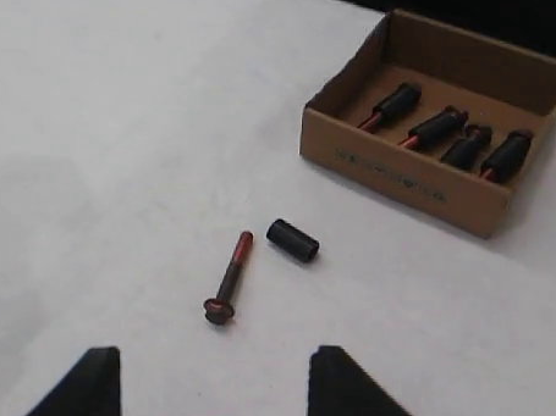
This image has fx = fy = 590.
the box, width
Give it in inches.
I'd say 5.8 inches.

